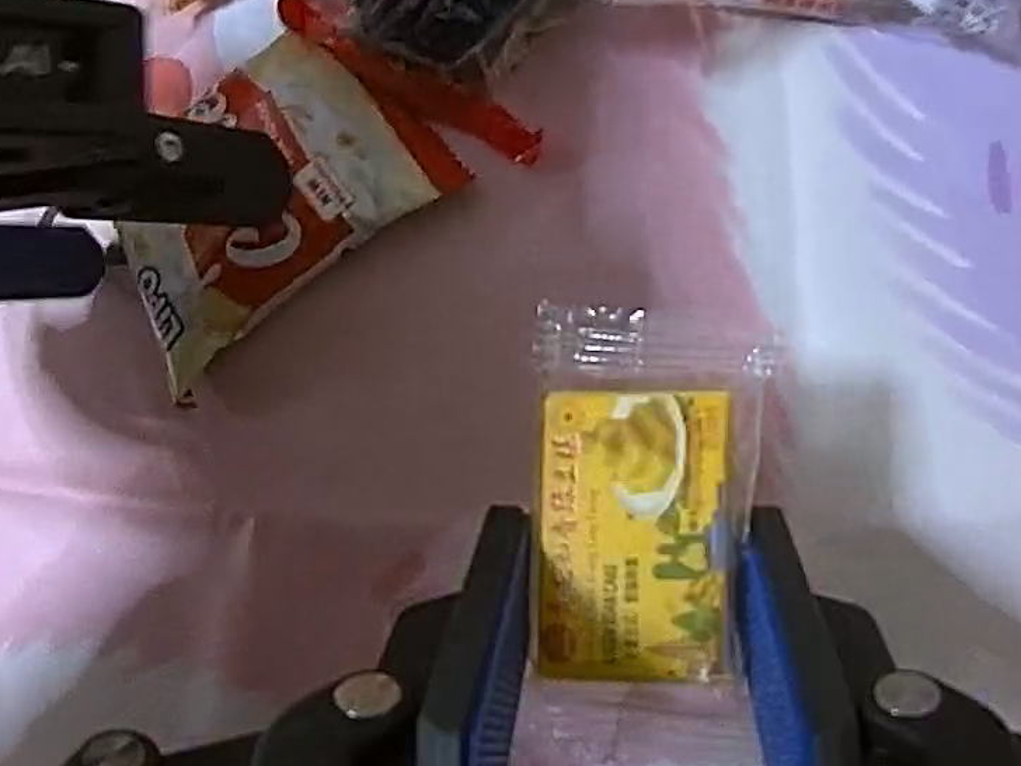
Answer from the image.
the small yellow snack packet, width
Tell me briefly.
My estimate is 2.9 centimeters.
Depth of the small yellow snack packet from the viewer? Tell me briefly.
11.1 centimeters from the camera.
